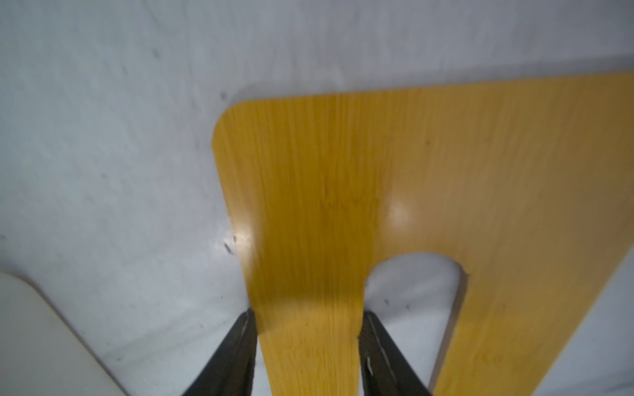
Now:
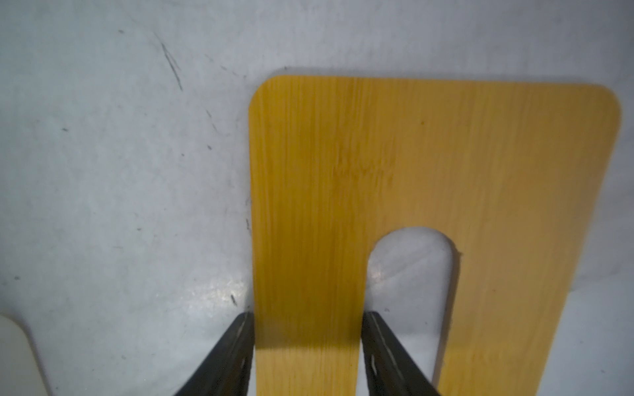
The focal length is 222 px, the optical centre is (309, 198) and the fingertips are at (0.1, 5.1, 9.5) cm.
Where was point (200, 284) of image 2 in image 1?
[189, 234]
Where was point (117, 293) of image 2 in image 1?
[106, 248]
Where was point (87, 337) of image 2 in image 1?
[92, 289]
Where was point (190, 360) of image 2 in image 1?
[196, 307]
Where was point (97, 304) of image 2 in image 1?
[90, 259]
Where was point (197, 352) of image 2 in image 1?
[202, 300]
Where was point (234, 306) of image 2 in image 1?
[230, 255]
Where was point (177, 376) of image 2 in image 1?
[189, 321]
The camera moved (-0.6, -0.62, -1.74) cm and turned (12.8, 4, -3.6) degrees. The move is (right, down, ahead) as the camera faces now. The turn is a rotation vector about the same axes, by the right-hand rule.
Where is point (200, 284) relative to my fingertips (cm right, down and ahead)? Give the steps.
Same point in image 1: (189, 234)
Lens distortion: small
Corrected for the turn = (189, 234) rotated by (-12.8, -4, 3.6) degrees = (156, 281)
Parallax in x = 156 - 200 = -44 px
Pixels from centre = 156 - 309 = -153 px
Depth = (focal length · move right - pixels from centre · move ahead) / parallax = (222 · (-0.6) - (-153) · (-1.74)) / (-44) = (-133.2 - 266.22) / (-44) = -399.42 / (-44) = 9.1 cm
Right of the camera ≈ -4.4 cm
Down from the camera ≈ 3.3 cm
Offset = (right, down, depth) - fingertips = (-4.4, 3.3, 9.1) - (0.1, 5.1, 9.5) = (-4.5, -1.8, -0.4) cm
Between the fingers? maybe
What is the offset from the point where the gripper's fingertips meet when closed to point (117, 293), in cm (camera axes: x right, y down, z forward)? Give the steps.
Same point in image 1: (106, 248)
Lens distortion: small
Corrected for the turn = (106, 248) rotated by (-12.8, -4, 3.6) degrees = (53, 294)
Parallax in x = 53 - 117 = -64 px
Pixels from centre = 53 - 309 = -256 px
Depth = (focal length · move right - pixels from centre · move ahead) / parallax = (222 · (-0.6) - (-256) · (-1.74)) / (-64) = (-133.2 - 445.44) / (-64) = -578.64 / (-64) = 9.0 cm
Right of the camera ≈ -7.8 cm
Down from the camera ≈ 3.6 cm
Offset = (right, down, depth) - fingertips = (-7.8, 3.6, 9.0) - (0.1, 5.1, 9.5) = (-7.9, -1.5, -0.5) cm
Between the fingers? no
